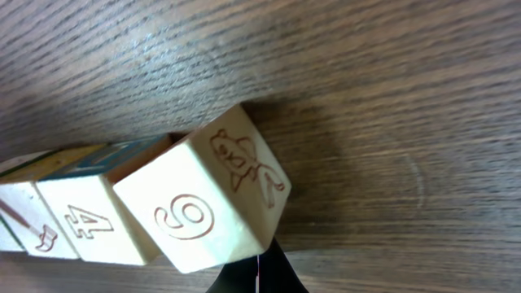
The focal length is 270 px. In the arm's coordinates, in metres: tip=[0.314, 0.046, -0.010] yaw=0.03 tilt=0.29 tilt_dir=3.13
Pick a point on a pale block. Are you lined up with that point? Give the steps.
Pale block: at (29, 219)
Going straight down, the gripper lands at: (259, 237)
Offset right in the image: about -0.067 m
Offset up in the image: about 0.016 m
Image right, in the arm's axes = (cos(yaw), sin(yaw)) = (cos(0.03), sin(0.03)) = (1.000, 0.030)
Image up, in the arm's axes = (-sin(yaw), cos(yaw)) = (-0.030, 1.000)
Move = offset right * image right + offset up * image up = -0.067 * (1.000, 0.030) + 0.016 * (-0.030, 1.000) = (-0.067, 0.014) m
Goal = tip + move = (0.314, 0.046) + (-0.067, 0.014) = (0.247, 0.060) m
Length of the move = sqrt((-0.067)^2 + 0.014^2) = 0.068 m
Lined up (within 0.02 m)? 0.068 >= 0.02, so no
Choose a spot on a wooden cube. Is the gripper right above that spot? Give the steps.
Wooden cube: at (207, 204)
Going straight down, the gripper lands at: (259, 237)
Offset right in the image: about -0.003 m
Offset up in the image: about 0.035 m
Image right, in the arm's axes = (cos(yaw), sin(yaw)) = (cos(0.03), sin(0.03)) = (1.000, 0.030)
Image up, in the arm's axes = (-sin(yaw), cos(yaw)) = (-0.030, 1.000)
Move = offset right * image right + offset up * image up = -0.003 * (1.000, 0.030) + 0.035 * (-0.030, 1.000) = (-0.004, 0.035) m
Goal = tip + move = (0.314, 0.046) + (-0.004, 0.035) = (0.310, 0.081) m
Length of the move = sqrt((-0.004)^2 + 0.035^2) = 0.035 m
Lined up (within 0.02 m)? 0.035 >= 0.02, so no
